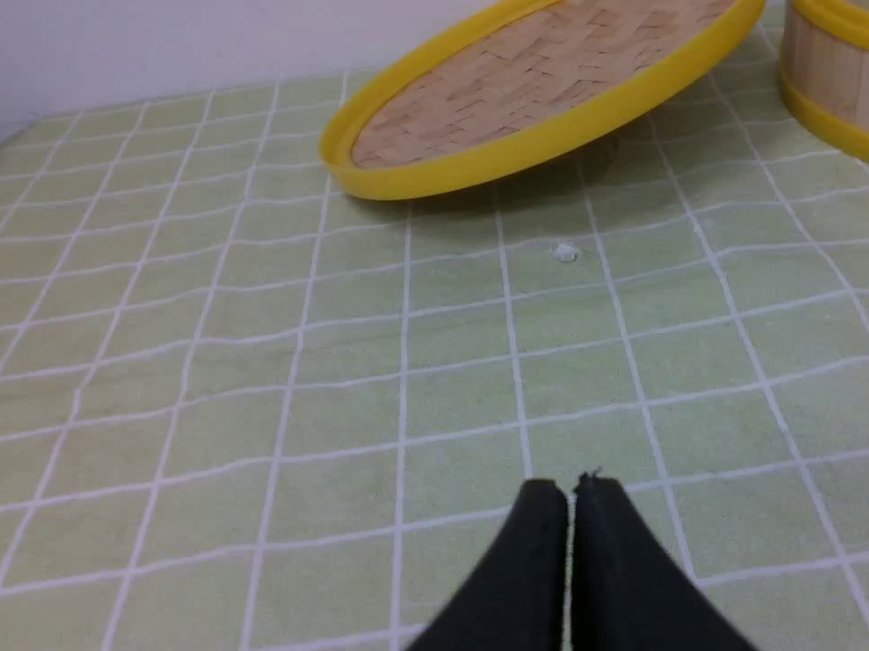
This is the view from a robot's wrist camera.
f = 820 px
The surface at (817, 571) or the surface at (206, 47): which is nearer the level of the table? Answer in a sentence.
The one that's lower is the surface at (817, 571).
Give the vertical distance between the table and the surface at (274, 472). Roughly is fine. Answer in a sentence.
Relative to the table, the height of the surface at (274, 472) is 0 millimetres.
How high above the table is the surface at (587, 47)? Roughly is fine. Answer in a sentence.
Measured up from the table, the surface at (587, 47) is at 27 millimetres.
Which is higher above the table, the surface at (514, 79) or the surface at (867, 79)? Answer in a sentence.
The one that's higher is the surface at (867, 79).
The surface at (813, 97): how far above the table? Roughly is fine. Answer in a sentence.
Relative to the table, the height of the surface at (813, 97) is 18 millimetres.
